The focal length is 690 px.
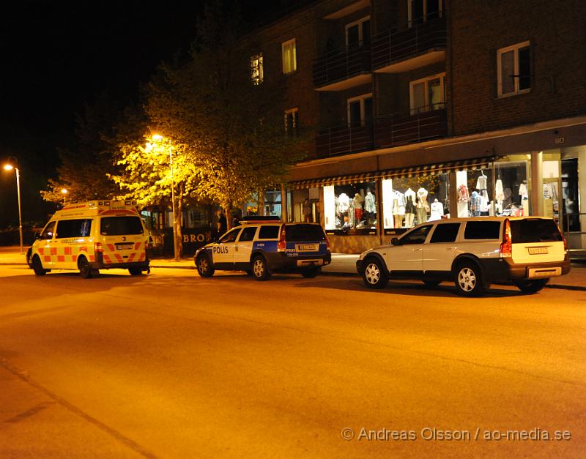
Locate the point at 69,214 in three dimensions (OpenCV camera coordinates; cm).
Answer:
(-731, -50, 2239)

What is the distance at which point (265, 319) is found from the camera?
11.8 m

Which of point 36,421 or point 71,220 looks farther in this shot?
point 71,220

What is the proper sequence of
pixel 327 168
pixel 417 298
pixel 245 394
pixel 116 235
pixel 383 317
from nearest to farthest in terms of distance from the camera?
pixel 245 394 < pixel 383 317 < pixel 417 298 < pixel 116 235 < pixel 327 168

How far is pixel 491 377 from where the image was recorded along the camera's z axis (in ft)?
23.7

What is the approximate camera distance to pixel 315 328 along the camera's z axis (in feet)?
35.2

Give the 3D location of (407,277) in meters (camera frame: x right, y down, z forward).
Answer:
(2.63, 1.11, 15.74)

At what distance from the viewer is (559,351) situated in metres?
8.41

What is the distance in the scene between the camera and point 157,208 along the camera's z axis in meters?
41.2

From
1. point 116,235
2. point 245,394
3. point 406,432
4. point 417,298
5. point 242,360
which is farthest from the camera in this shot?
point 116,235

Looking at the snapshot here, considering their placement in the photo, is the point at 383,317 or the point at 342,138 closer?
the point at 383,317

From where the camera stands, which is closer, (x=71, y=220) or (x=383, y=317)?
(x=383, y=317)

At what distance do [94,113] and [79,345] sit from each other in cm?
3526

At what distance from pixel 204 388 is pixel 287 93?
26.2 m

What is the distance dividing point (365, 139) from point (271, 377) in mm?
21266

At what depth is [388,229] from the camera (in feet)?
89.6

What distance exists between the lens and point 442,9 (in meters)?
24.5

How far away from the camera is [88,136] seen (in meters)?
42.3

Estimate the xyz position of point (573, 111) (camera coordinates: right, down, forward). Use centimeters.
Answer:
(807, -339, 1967)

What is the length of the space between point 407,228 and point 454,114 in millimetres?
4863

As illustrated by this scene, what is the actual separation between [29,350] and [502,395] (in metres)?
6.54

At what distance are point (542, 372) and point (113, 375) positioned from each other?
188 inches

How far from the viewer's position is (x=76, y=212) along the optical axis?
2209 cm
